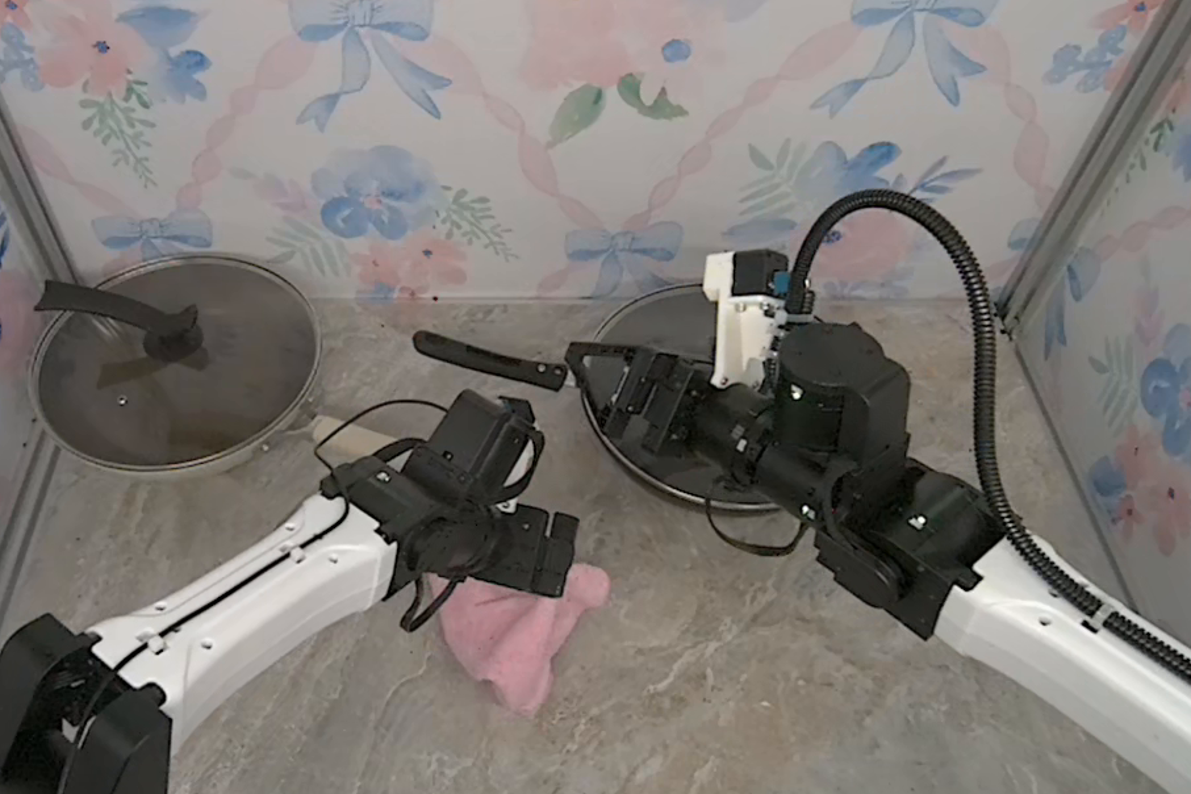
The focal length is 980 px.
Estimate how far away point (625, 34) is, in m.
0.997
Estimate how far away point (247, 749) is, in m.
0.887
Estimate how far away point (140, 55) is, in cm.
100.5
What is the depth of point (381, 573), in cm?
58.4
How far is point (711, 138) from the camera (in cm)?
108.9
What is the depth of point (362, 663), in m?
0.939
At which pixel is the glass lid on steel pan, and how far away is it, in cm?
(153, 359), 103.7 cm
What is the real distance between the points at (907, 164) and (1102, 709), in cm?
78.6
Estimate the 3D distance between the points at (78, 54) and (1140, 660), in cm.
102.8
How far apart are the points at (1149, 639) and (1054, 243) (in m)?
0.829
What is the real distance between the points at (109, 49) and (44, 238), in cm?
26.4
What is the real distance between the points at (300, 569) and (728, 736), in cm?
52.3
